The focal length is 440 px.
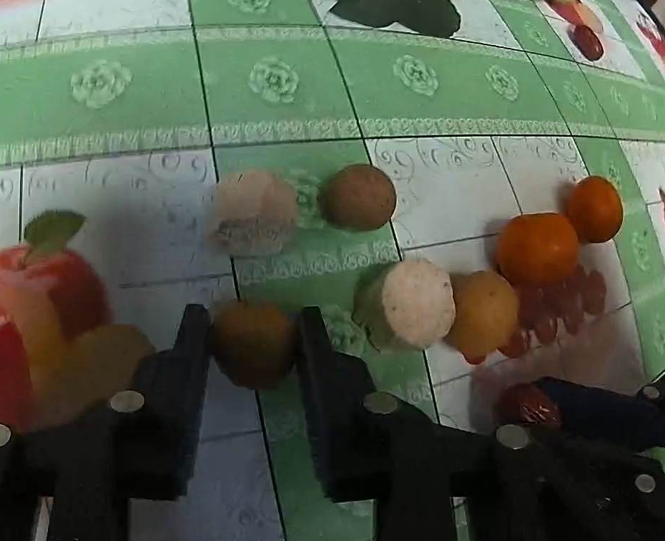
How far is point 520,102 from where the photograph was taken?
209 millimetres

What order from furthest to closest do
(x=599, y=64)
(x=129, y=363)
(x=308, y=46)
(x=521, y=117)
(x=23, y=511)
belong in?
(x=599, y=64) > (x=521, y=117) > (x=308, y=46) > (x=129, y=363) > (x=23, y=511)

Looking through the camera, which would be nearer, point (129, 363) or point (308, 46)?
point (129, 363)

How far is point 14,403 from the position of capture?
10.1cm

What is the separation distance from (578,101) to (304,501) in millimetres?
262

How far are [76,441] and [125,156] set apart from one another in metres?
0.102

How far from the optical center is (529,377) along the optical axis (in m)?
0.162

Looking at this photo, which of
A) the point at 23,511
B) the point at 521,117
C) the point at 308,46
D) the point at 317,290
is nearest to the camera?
the point at 23,511

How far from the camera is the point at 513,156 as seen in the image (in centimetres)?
19.4

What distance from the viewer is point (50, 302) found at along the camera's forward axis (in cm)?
11.3

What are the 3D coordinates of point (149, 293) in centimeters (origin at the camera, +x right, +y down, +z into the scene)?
(-5.5, 0.8, 12.5)

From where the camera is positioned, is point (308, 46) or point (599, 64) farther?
point (599, 64)

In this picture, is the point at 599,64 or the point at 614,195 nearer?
the point at 614,195

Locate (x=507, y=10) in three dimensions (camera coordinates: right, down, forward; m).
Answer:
(0.127, -0.166, 0.243)

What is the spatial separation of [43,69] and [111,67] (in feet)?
0.095

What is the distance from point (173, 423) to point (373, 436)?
3.8 cm

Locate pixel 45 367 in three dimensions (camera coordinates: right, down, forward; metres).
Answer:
(-0.082, 0.031, 0.108)

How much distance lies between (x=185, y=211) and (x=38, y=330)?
0.061 m

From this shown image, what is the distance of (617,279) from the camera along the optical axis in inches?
7.78

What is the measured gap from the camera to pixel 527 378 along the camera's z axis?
162mm

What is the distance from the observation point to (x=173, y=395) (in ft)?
0.267

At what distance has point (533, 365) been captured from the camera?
16.4 cm

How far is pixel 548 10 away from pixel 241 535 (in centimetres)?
37.0
